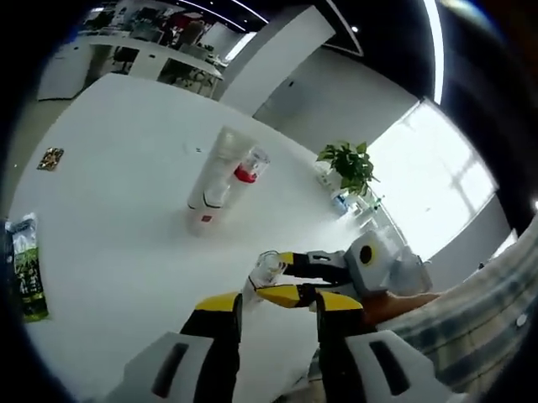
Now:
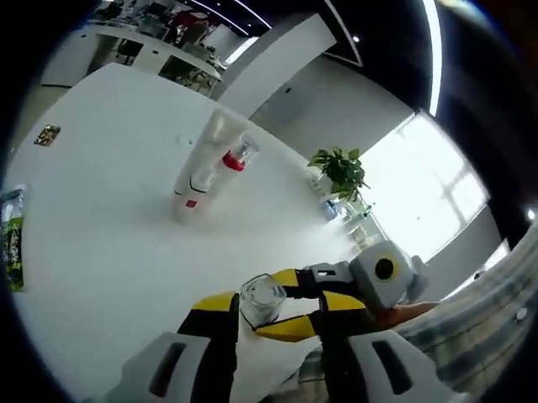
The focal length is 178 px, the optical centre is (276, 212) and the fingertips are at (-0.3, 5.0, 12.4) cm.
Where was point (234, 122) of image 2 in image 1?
[243, 138]
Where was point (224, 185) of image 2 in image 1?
[237, 197]
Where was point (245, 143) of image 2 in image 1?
[255, 157]
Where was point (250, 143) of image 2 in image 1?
[260, 156]
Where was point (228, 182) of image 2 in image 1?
[241, 194]
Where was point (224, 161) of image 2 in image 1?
[236, 175]
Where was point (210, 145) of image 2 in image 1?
[221, 162]
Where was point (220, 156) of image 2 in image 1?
[232, 170]
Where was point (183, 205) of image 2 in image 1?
[198, 220]
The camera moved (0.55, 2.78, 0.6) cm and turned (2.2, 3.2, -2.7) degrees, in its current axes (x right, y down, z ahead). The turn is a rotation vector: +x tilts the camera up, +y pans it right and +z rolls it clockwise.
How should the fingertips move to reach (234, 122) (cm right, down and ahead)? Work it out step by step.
Match in image 1: (243, 138)
Lens distortion: too large to triangulate
Depth ~ 21.5 cm
Right of the camera ~ -5.7 cm
Down from the camera ~ -12.1 cm
Offset = (right, down, depth) - fingertips = (-5.7, -12.1, 21.5) - (-0.3, 5.0, 12.4) = (-5.4, -17.1, 9.1) cm
Would the fingertips close on that exact spot? no
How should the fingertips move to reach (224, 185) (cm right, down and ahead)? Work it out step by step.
Match in image 1: (237, 197)
Lens distortion: small
Without the rotation = (237, 197) rotated by (-2.2, -3.2, 2.7) degrees = (227, 202)
Shift in y = 202 - 185 = 17 px
Pixels from centre = 202 - 212 = -10 px
Depth = (focal length * move down - pixels from centre * move ahead) / shift = (178 * 2.78 - (-10) * 0.6) / 17 = (494.84 - (-6)) / 17 = 500.84 / 17 = 29.5 cm
Right of the camera ~ -9.1 cm
Down from the camera ~ -4.7 cm
Offset = (right, down, depth) - fingertips = (-9.1, -4.7, 29.5) - (-0.3, 5.0, 12.4) = (-8.8, -9.7, 17.1) cm
Would the fingertips close on that exact spot? no
